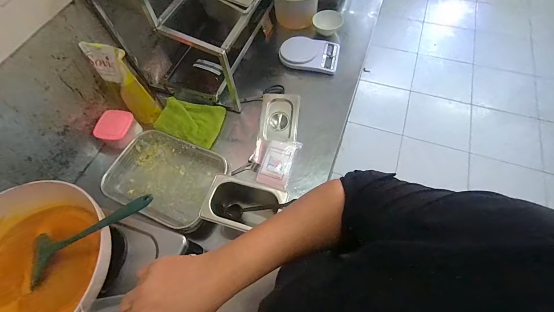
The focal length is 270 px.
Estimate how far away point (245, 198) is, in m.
0.58
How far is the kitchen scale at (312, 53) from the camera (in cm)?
90.1
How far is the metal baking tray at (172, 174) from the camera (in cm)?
68.9
